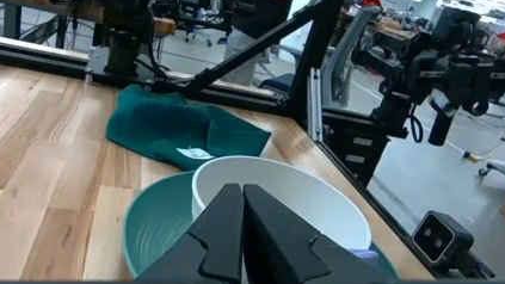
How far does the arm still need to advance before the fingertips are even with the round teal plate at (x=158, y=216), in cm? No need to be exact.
I'd say 23 cm.
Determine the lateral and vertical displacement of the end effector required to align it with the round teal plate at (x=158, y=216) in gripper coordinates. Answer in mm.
Move the gripper 63 mm left and 143 mm down.
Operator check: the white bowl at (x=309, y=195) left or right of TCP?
Right, as far as I can tell.
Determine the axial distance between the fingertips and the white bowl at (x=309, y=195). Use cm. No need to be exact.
24 cm or so.
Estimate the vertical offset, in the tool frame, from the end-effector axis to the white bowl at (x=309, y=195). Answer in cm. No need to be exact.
For the arm to point straight at the white bowl at (x=309, y=195), its up/down shift in the gripper's own frame is 13 cm down.
